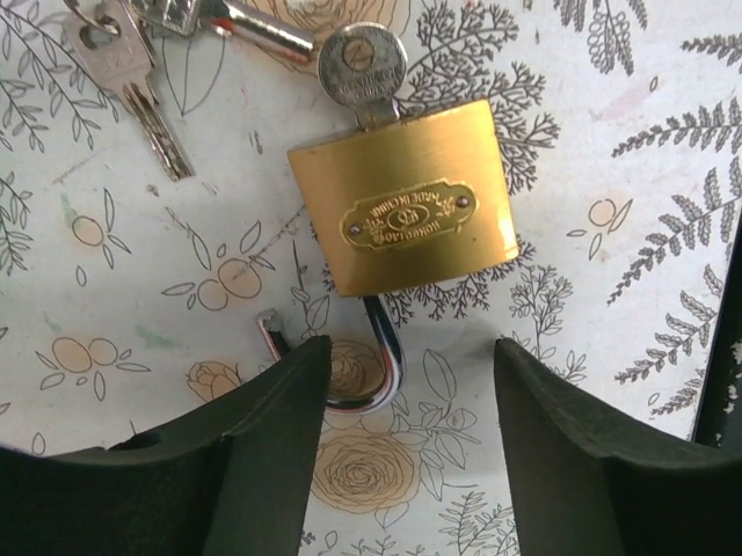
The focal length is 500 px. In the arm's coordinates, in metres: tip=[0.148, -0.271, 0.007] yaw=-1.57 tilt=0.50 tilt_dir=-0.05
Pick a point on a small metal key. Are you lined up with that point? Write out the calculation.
Small metal key: at (285, 41)
Where the gripper would land: (412, 343)
Offset right in the image: about -0.029 m
Offset up in the image: about 0.082 m
Image right, in the arm's axes = (cos(yaw), sin(yaw)) = (cos(-1.57), sin(-1.57)) = (0.001, -1.000)
Image up, in the arm's axes = (-sin(yaw), cos(yaw)) = (1.000, 0.001)
Move = offset right * image right + offset up * image up = -0.029 * (0.001, -1.000) + 0.082 * (1.000, 0.001) = (0.082, 0.029) m
Target = tip + move = (0.148, -0.271) + (0.082, 0.029) = (0.230, -0.242) m
Distance to move = sqrt(0.082^2 + 0.029^2) = 0.087 m
Lined up (within 0.02 m)? 0.087 >= 0.02, so no
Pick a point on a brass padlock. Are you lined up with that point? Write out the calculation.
Brass padlock: at (401, 182)
Where the gripper would land: (412, 343)
Offset right in the image: about -0.003 m
Offset up in the image: about 0.052 m
Image right, in the arm's axes = (cos(yaw), sin(yaw)) = (cos(-1.57), sin(-1.57)) = (0.001, -1.000)
Image up, in the arm's axes = (-sin(yaw), cos(yaw)) = (1.000, 0.001)
Move = offset right * image right + offset up * image up = -0.003 * (0.001, -1.000) + 0.052 * (1.000, 0.001) = (0.052, 0.003) m
Target = tip + move = (0.148, -0.271) + (0.052, 0.003) = (0.200, -0.268) m
Distance to move = sqrt(0.052^2 + 0.003^2) = 0.052 m
Lined up (within 0.02 m)? 0.052 >= 0.02, so no
